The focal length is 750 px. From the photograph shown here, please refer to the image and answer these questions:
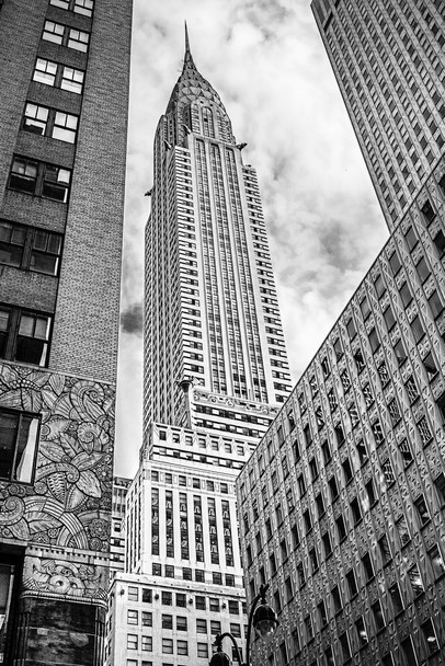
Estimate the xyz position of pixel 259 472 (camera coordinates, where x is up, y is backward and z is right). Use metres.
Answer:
(-12.65, -68.06, 3.33)

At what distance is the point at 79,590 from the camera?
70.8ft

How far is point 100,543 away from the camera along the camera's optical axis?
22.9 meters

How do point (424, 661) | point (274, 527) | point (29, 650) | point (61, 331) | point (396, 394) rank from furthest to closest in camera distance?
point (274, 527), point (396, 394), point (424, 661), point (61, 331), point (29, 650)

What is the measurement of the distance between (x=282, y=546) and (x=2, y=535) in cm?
4161

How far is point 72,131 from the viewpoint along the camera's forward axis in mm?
36094

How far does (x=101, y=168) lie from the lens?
3512 centimetres

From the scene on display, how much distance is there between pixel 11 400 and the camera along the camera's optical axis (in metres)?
24.9

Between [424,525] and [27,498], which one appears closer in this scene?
[27,498]

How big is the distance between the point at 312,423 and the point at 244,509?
14.5 metres

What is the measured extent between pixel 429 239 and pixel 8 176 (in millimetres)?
28706

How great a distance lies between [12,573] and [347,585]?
32944 mm

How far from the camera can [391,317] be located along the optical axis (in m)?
51.6

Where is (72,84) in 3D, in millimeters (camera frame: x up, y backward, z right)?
(12799, -38750, -7713)

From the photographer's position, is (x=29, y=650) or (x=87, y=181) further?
(x=87, y=181)

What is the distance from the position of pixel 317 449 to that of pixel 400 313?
13.2 metres

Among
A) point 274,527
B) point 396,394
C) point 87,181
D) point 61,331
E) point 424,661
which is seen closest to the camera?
point 61,331

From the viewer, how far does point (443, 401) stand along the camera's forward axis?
4428 centimetres

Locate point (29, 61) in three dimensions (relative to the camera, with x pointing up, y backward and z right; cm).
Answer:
(1384, -3834, -987)

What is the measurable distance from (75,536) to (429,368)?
2946cm

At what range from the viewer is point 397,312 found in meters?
51.0

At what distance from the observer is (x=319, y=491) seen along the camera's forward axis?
55.9 metres

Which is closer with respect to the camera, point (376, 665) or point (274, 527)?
point (376, 665)
